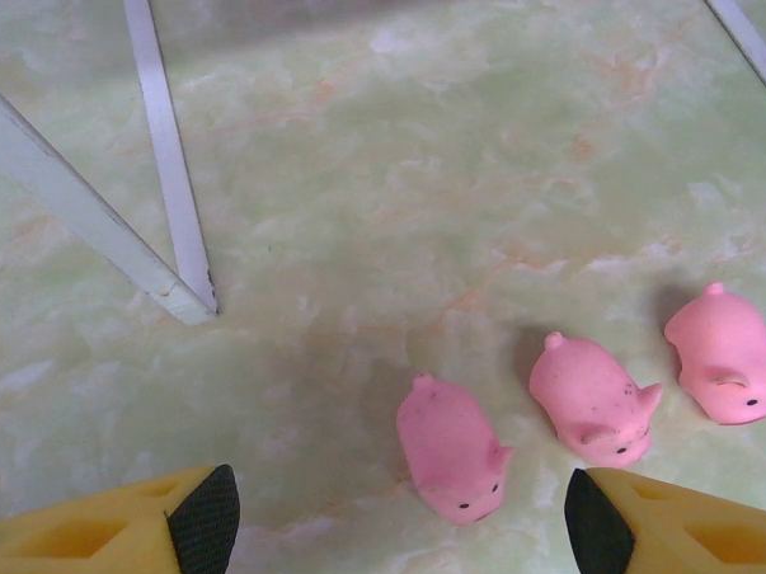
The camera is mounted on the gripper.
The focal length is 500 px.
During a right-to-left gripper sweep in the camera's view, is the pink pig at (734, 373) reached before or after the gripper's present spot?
Before
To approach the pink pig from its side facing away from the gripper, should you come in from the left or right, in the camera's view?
Right
